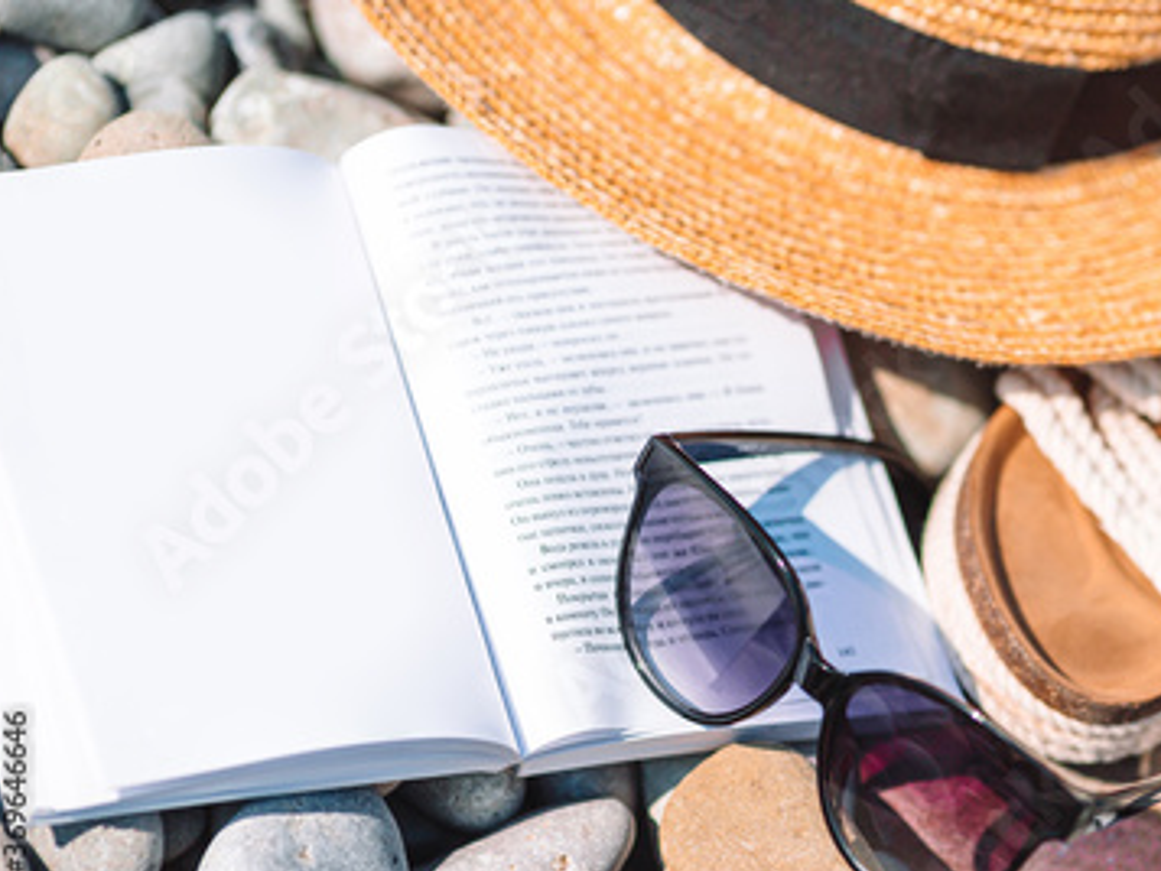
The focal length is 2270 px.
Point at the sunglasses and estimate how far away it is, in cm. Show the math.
Location: (876, 726)
Endpoints: (635, 511), (1026, 856)
Apparent size = √((1026 - 635)² + (856 - 511)²) = 521 px
Physical size ≈ 13.6 cm
Distance = focal length · physical size / apparent size = 2270 · 13.6 / 521 = 59.3 cm
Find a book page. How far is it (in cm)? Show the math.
Location: (580, 417)
Endpoints: (365, 144), (925, 677)
Apparent size = √((925 - 365)² + (677 - 144)²) = 773 px
Physical size ≈ 21.5 cm
Distance = focal length · physical size / apparent size = 2270 · 21.5 / 773 = 63.1 cm
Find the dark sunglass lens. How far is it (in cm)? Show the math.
Location: (928, 794)
Endpoints: (834, 719), (1013, 866)
Apparent size = √((1013 - 834)² + (866 - 719)²) = 232 px
Physical size ≈ 6.0 cm
Distance = focal length · physical size / apparent size = 2270 · 6.0 / 232 = 58.7 cm
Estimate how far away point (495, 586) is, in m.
0.591
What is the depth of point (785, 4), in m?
0.583
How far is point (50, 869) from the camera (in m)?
0.558
